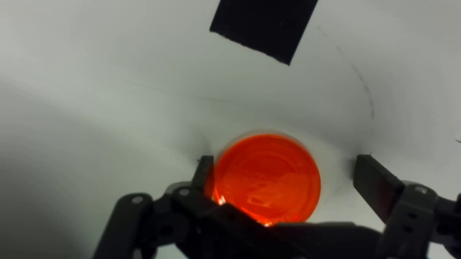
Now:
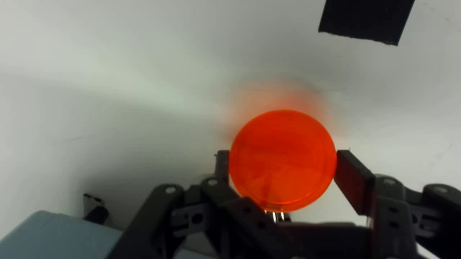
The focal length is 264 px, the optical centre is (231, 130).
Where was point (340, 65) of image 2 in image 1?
[231, 74]
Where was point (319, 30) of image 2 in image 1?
[211, 29]
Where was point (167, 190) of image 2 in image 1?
on the gripper
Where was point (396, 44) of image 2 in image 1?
[288, 63]
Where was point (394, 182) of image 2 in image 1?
on the gripper
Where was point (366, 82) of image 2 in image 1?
[256, 98]
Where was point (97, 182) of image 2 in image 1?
out of view
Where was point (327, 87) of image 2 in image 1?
[215, 96]
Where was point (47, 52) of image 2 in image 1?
out of view
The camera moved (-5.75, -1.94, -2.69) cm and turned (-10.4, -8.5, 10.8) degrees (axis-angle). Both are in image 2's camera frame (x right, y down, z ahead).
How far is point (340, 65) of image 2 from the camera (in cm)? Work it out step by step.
Match in image 1: (231, 74)
Lens distortion: small
With the camera's turn undone = (231, 74) rotated by (10.4, 8.5, -10.8) degrees = (255, 18)
Parallax in x = 255 - 340 = -85 px
Pixels from centre = 255 - 231 = 24 px
Depth = (focal length × move right - pixels from centre × move ahead) / parallax = (264 × (-5.75) - 24 × (-2.69)) / (-85) = (-1518 - (-64.56)) / (-85) = -1453.44 / (-85) = 17.1 cm
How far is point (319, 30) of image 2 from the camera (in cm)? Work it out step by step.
Match in image 1: (211, 29)
Lens distortion: small
With the camera's turn undone = (211, 29) rotated by (10.4, 8.5, -10.8) degrees = (225, -27)
Parallax in x = 225 - 319 = -94 px
Pixels from centre = 225 - 231 = -6 px
Depth = (focal length × move right - pixels from centre × move ahead) / parallax = (264 × (-5.75) - (-6) × (-2.69)) / (-94) = (-1518 - 16.14) / (-94) = -1534.14 / (-94) = 16.3 cm
